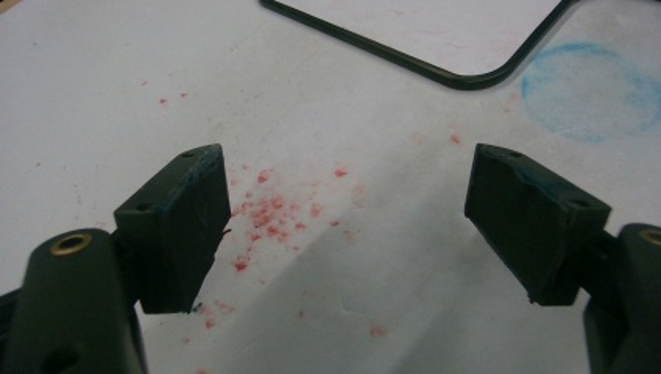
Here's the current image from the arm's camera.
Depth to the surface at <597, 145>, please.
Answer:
11.5 centimetres
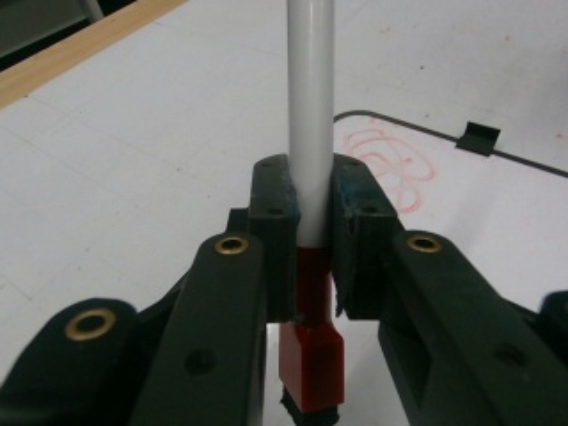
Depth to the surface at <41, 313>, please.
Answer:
15.6 centimetres
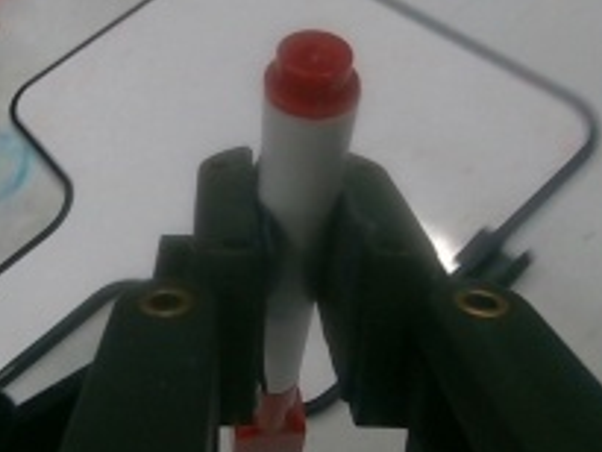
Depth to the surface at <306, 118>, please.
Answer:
7.8 centimetres
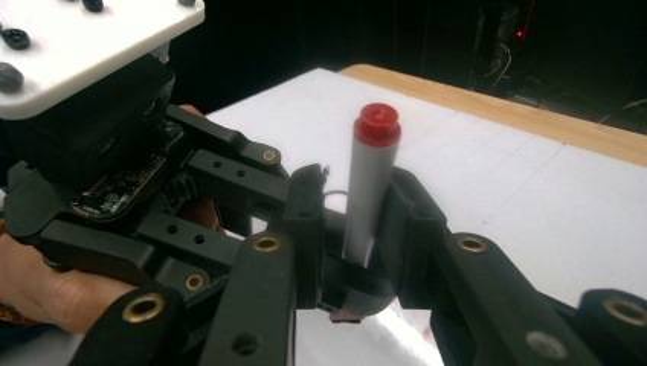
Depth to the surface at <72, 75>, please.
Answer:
8.3 centimetres
